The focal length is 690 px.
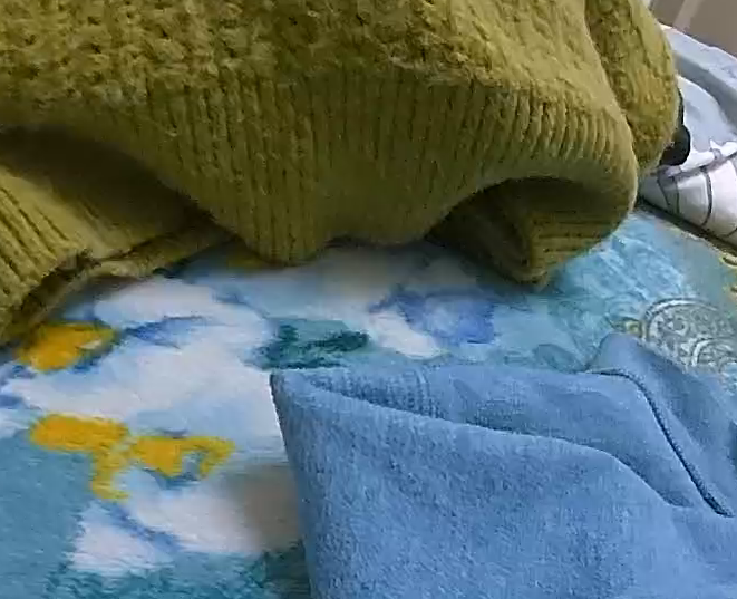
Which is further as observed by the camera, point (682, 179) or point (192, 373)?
point (682, 179)

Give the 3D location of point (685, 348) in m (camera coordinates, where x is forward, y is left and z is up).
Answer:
(0.256, -0.127, -0.013)

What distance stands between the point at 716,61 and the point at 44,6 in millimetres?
1202

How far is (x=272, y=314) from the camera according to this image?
19.4cm

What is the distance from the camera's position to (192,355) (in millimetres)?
173

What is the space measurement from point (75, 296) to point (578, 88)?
163 mm

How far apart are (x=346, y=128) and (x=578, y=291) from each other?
4.72 inches

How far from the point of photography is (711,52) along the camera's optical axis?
1.157m

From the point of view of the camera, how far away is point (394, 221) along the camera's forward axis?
0.215 m

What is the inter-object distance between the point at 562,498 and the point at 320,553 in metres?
0.054

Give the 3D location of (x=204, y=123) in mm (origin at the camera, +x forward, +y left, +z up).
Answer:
(173, 41, 48)

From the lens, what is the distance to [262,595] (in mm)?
124

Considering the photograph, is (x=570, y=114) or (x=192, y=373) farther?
(x=570, y=114)

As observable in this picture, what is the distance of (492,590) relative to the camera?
0.118 meters

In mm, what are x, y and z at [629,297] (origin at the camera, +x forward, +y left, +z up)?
(271, -108, 6)

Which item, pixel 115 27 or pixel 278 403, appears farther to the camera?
pixel 115 27

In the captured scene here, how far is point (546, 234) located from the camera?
0.232m

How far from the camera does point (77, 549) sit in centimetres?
12.0

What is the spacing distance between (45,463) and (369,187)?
0.119m

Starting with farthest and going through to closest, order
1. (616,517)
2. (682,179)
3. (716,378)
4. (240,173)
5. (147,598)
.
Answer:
(682,179), (716,378), (240,173), (616,517), (147,598)

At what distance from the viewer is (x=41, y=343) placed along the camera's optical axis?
0.533 ft

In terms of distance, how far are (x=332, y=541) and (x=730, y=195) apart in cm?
34.9

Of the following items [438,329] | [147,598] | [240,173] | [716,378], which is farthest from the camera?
[716,378]
